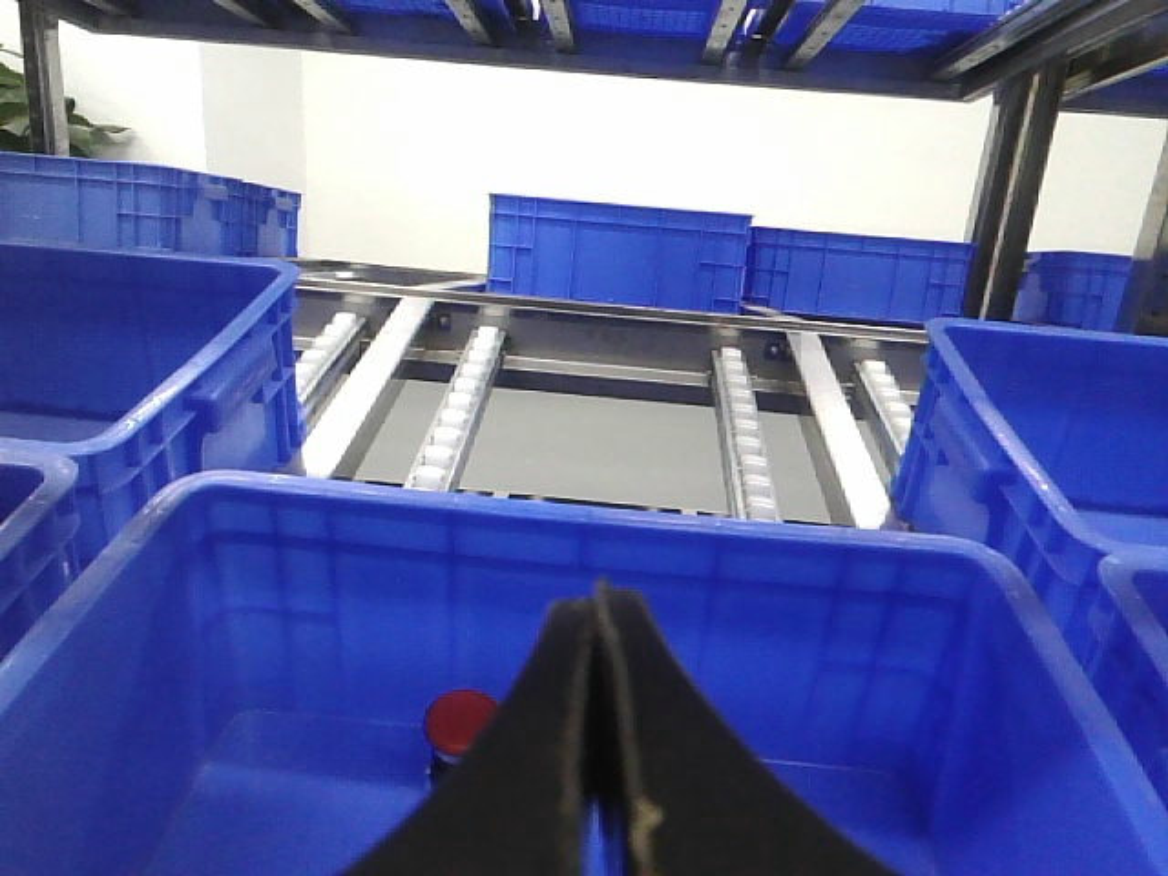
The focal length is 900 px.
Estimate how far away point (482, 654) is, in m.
0.502
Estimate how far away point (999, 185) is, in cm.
179.7
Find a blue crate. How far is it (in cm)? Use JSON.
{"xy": [148, 365], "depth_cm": 80.1}
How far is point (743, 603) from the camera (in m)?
0.476
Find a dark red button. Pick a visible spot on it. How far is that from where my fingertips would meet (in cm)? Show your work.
Where the fingertips would meet: pixel (601, 664), depth: about 11.7 cm
Dark red button: pixel (460, 712), depth: about 45.1 cm
Forward = object depth - fingertip depth = 45.1 - 11.7 = 33.4 cm
Right of the fingertips: about -6.2 cm
Down from the fingertips: about 11.6 cm
Straight-line distance = sqrt(forward^2 + right^2 + down^2) = sqrt(33.4^2 + (-6.2)^2 + 11.6^2) = 35.9 cm
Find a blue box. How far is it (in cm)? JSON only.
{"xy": [39, 511], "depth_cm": 43.4}
